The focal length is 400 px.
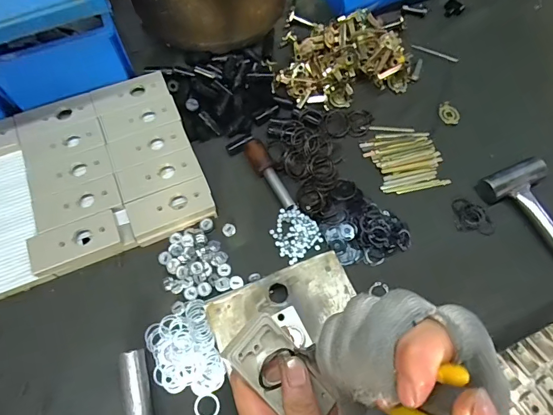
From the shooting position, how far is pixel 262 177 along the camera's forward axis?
0.49 metres

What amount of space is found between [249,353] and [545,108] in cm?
50.6

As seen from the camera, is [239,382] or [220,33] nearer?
[239,382]

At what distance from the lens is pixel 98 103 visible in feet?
1.67

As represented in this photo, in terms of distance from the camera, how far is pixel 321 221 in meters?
0.47

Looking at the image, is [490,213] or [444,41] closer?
[490,213]

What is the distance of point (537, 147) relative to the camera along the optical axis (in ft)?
1.68

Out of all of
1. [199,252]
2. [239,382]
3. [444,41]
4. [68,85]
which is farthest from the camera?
[444,41]

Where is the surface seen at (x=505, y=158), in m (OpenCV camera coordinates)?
(0.286, -0.062, 0.506)

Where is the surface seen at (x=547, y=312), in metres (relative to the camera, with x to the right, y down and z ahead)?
(0.301, 0.116, 0.447)

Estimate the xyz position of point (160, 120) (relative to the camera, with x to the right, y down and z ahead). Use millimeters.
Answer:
(-143, -107, 500)

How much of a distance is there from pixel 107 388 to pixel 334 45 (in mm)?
491

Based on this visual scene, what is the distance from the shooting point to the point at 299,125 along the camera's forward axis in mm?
505

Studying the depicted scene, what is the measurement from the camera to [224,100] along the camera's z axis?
51.4cm

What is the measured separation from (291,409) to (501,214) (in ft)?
1.13

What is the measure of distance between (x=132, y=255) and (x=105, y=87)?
0.739 ft

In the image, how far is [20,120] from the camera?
1.628ft

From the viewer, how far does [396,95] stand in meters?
0.55

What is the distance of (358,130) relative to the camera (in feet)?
1.71

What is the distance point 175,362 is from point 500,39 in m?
0.59

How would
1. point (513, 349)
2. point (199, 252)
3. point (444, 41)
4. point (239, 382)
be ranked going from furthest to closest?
point (513, 349) > point (444, 41) > point (199, 252) > point (239, 382)

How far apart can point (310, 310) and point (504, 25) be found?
0.49 metres

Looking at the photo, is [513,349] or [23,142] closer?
[23,142]
